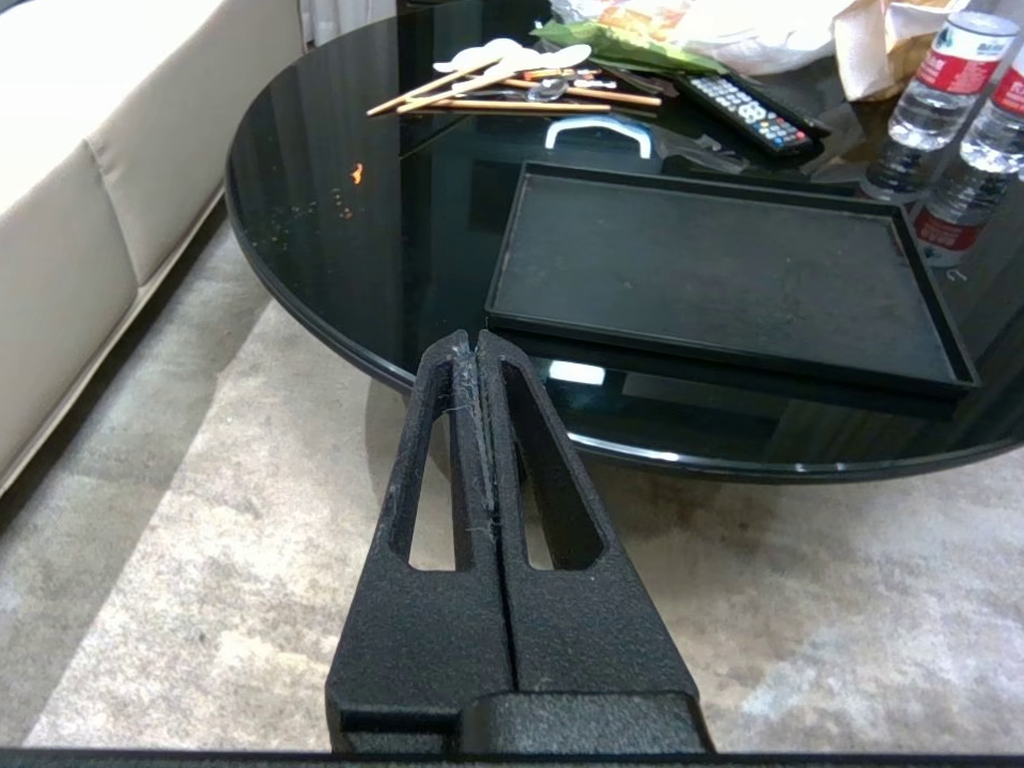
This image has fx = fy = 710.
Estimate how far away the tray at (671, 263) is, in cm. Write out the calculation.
Actual size ≈ 36.4 cm
Endpoints: (505, 237), (944, 306)
Size in pixels = sqrt((944 - 505)^2 + (306 - 237)^2) = 444 px
Distance from the camera = focal length * actual size / size in pixels = 710 * 36.4 / 444 = 58.2 cm
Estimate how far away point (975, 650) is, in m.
0.846
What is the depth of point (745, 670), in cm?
82.9
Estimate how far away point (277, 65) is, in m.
1.477
